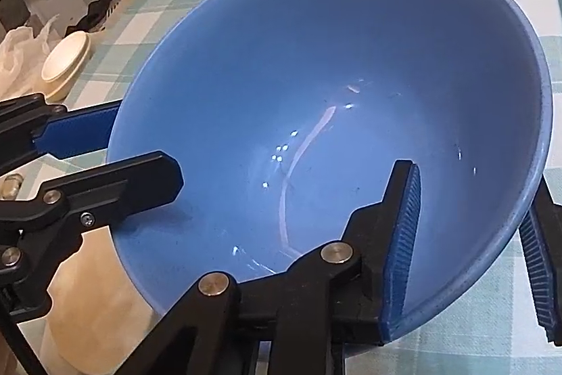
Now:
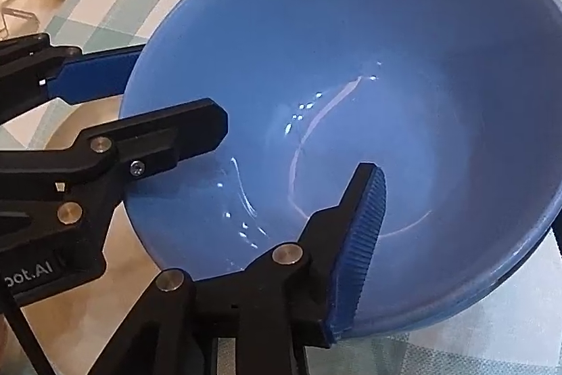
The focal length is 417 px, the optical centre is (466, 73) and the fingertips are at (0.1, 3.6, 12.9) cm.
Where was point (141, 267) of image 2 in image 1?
[138, 304]
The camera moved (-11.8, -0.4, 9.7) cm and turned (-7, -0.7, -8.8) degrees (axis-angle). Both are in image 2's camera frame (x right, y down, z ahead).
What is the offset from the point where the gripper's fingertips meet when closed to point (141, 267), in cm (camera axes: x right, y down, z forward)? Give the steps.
Same point in image 1: (138, 304)
Lens distortion: too large to triangulate
Depth ≈ 18.9 cm
Right of the camera ≈ -21.6 cm
Down from the camera ≈ 12.9 cm
Offset = (right, down, depth) − fingertips = (-21.6, 12.9, 18.9) − (0.1, 3.6, 12.9) = (-21.7, 9.3, 6.0) cm
Between the fingers? no
